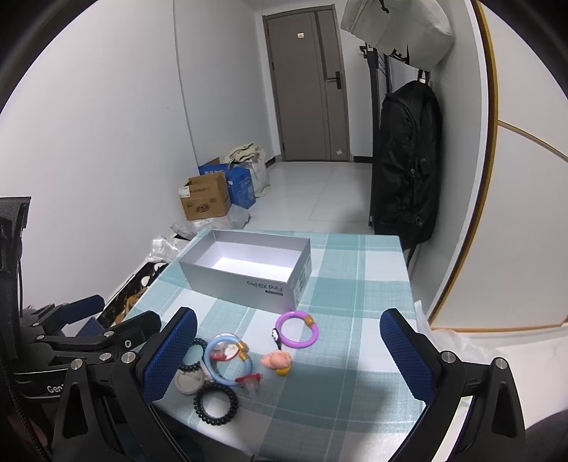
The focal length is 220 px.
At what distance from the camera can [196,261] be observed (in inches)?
13.43

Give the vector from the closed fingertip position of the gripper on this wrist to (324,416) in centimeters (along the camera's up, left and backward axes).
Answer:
(-12.9, -3.3, -3.5)

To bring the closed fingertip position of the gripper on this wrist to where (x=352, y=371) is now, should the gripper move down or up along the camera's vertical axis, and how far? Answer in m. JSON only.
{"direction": "down", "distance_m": 0.099}

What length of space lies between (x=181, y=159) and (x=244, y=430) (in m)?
1.413

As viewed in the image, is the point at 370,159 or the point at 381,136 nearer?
the point at 381,136

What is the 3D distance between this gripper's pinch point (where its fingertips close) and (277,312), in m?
0.164

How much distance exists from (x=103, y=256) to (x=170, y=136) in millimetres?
785

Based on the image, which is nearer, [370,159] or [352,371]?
[352,371]

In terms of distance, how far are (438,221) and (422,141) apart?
0.206 m

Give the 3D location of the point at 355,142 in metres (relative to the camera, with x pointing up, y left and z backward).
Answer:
(1.184, -0.755, -2.215)

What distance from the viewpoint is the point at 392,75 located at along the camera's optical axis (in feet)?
3.002

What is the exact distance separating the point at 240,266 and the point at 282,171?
6.748 ft

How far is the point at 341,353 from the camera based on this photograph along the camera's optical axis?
0.224m

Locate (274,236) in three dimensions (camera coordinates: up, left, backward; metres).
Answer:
(0.014, 0.023, -0.336)

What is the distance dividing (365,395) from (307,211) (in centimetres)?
132.2

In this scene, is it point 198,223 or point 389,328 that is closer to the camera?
point 389,328

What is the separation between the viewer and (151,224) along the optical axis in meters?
1.041

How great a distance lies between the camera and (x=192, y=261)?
1.091ft

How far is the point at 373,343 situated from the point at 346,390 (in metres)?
0.066

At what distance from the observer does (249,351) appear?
24.0 cm

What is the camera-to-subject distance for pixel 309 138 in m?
2.363

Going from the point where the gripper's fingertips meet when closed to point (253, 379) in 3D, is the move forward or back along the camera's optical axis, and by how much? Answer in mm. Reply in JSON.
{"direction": "forward", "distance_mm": 67}

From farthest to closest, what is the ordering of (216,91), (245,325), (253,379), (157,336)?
(216,91), (245,325), (253,379), (157,336)

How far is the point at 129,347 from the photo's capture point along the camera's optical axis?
0.307 feet

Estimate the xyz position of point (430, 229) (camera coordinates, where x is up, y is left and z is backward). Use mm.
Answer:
(44, -376, -495)

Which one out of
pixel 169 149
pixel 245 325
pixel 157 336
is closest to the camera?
pixel 157 336

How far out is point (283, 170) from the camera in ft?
7.472
